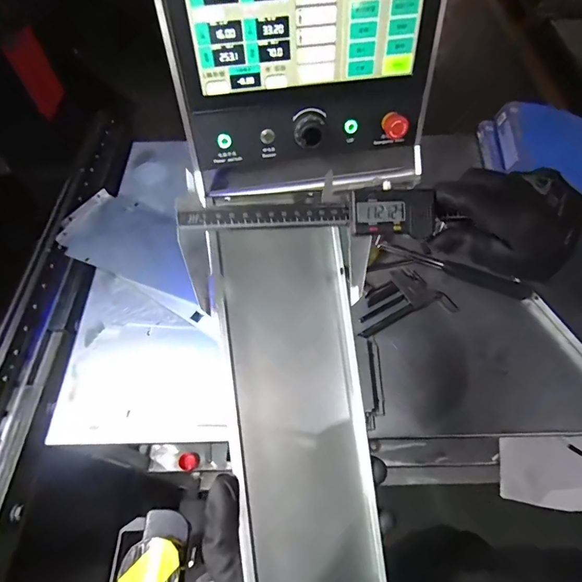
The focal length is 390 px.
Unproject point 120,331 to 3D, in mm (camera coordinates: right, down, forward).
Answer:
(-278, 67, 629)

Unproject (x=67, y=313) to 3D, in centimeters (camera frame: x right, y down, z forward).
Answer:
(-40.9, 4.0, 70.4)

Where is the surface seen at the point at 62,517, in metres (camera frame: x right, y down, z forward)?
(-0.662, 0.655, 1.117)

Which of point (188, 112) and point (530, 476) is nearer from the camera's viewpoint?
point (188, 112)

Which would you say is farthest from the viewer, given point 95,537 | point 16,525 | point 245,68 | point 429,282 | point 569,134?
point 95,537

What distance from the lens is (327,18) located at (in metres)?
0.575

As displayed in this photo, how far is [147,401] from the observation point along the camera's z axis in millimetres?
562

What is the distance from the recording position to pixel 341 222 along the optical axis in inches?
12.06

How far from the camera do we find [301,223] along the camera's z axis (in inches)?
11.82

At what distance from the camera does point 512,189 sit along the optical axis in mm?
295

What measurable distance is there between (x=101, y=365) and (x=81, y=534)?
86.5 centimetres

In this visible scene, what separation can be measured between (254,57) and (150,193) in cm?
34.2

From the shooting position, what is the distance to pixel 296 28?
1.888 feet

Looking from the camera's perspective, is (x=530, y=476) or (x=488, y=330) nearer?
(x=488, y=330)

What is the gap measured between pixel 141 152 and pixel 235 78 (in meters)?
0.339

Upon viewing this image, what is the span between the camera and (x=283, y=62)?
0.603 meters

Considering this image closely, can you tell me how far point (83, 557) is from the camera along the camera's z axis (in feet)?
3.691

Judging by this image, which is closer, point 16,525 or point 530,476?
point 530,476

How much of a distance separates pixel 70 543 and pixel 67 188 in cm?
101.2

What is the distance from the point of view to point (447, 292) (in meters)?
0.658

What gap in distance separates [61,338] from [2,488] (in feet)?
0.793

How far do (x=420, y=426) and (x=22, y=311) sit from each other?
2.187ft

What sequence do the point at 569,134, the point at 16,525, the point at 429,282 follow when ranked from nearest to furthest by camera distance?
the point at 429,282 < the point at 569,134 < the point at 16,525
